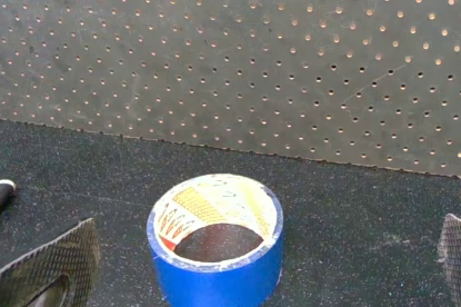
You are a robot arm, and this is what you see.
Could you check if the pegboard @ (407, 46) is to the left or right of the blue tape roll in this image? right
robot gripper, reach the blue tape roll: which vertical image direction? down
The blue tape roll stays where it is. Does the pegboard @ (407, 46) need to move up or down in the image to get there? down
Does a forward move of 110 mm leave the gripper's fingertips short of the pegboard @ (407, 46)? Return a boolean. True
